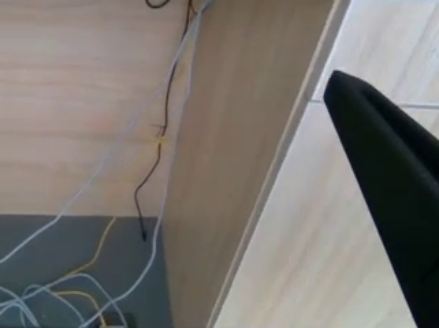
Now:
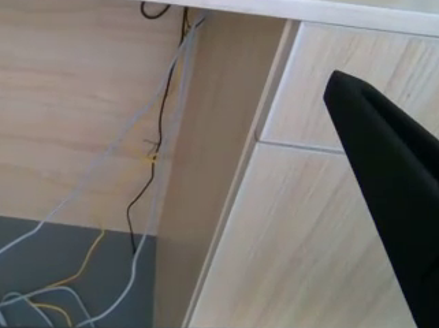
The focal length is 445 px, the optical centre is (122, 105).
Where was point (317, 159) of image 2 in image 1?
hidden
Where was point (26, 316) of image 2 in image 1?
[50, 305]
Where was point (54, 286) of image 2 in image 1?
[72, 274]
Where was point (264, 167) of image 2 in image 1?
[312, 124]
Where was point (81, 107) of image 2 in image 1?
[90, 98]
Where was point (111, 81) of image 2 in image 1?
[119, 70]
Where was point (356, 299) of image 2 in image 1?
[379, 237]
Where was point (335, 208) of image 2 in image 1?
hidden
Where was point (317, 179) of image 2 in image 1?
hidden
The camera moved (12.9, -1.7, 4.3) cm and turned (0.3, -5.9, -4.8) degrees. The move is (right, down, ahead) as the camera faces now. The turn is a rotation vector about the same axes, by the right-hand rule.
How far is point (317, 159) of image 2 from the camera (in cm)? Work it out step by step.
Match in image 1: hidden, so can't triangulate
Depth ≈ 44.1 cm
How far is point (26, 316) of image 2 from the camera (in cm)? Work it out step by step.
Match in image 1: (50, 305)
Lens distortion: small
Without the rotation = (50, 305) rotated by (-0.3, 5.9, 4.8) degrees = (80, 300)
Disparity in x = 80 − 26 = 54 px
Pixels from centre = 80 − 122 = -42 px
Depth = (focal length × move right − pixels from centre × move ahead) / disparity = (445 × 12.9 − (-42) × 4.3) / 54 = (5740.5 − (-180.6)) / 54 = 5921.1 / 54 = 109.7 cm
